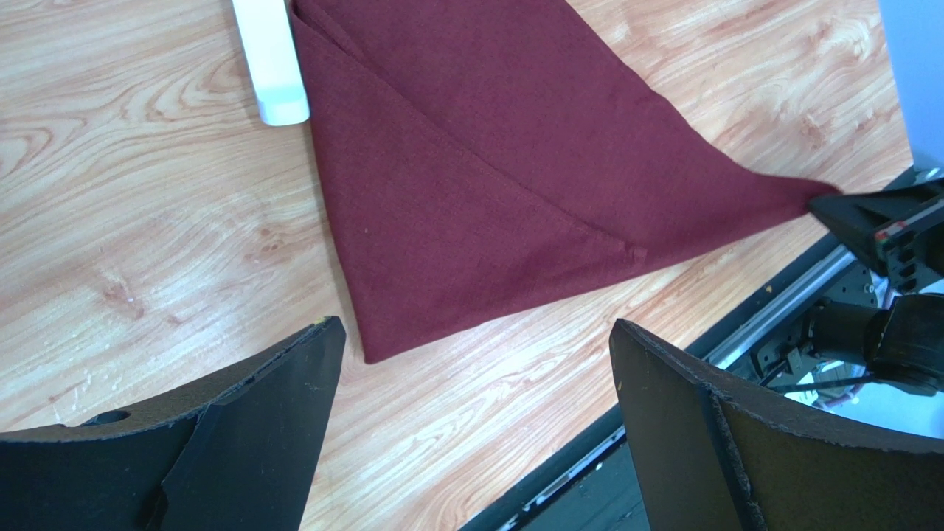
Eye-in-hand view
**Question:** Is the cloth near x=526, y=183 further left than the gripper is?
[1] No [2] Yes
**Answer:** [1]

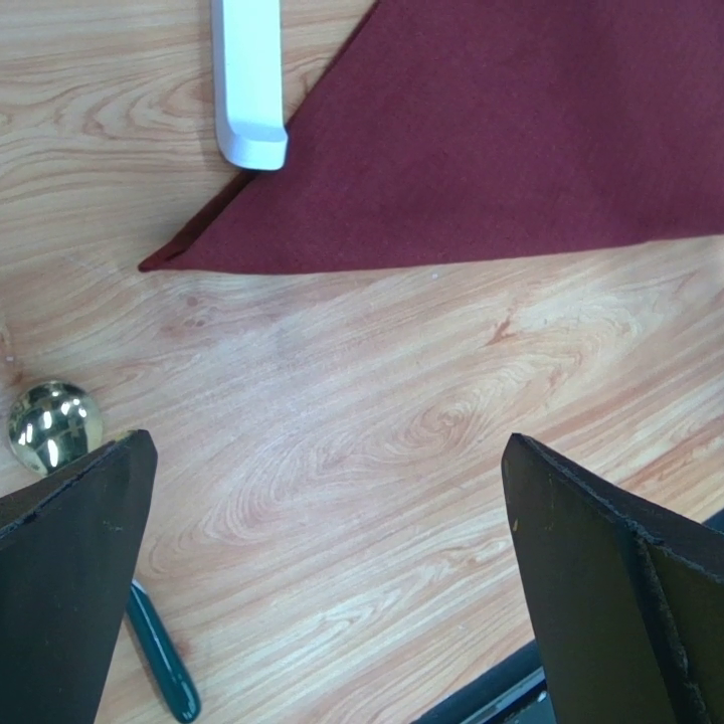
**Question:** Is the cloth near x=520, y=127 further left than the gripper is?
[1] Yes [2] No
**Answer:** [2]

